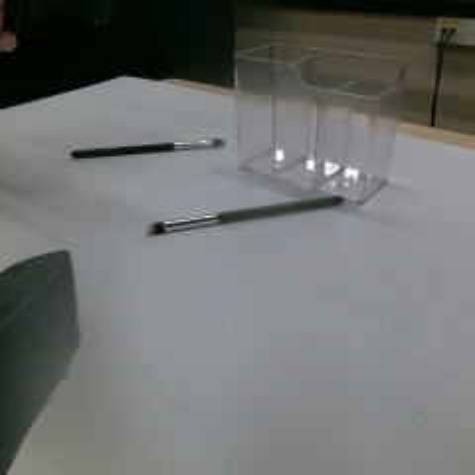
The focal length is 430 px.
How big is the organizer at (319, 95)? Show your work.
Physical span ~ 13.0 cm
Edge pixels: (237, 107), (393, 133)
Span in the image = sqrt((393 - 237)**2 + (133 - 107)**2) = 158 px
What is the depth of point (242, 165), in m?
0.400
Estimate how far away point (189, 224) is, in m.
0.318
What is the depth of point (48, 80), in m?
0.935
